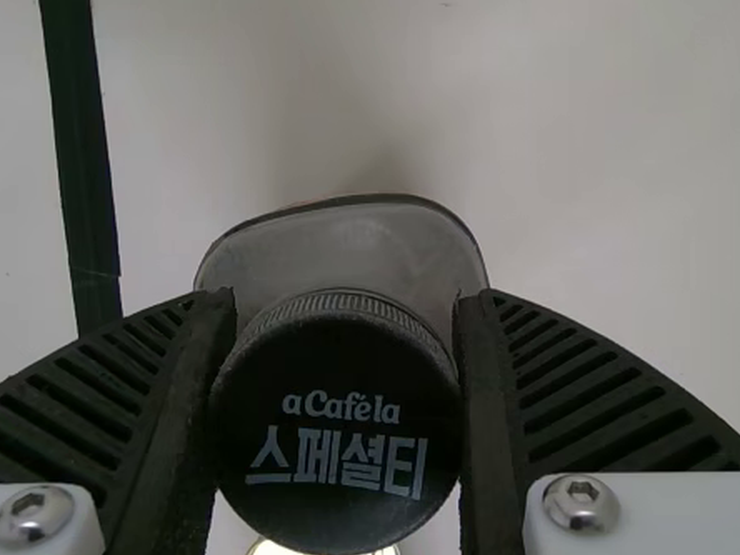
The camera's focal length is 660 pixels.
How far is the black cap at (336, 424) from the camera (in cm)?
9.2
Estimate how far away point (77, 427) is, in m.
0.080
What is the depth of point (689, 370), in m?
0.270
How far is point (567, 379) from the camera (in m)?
0.091
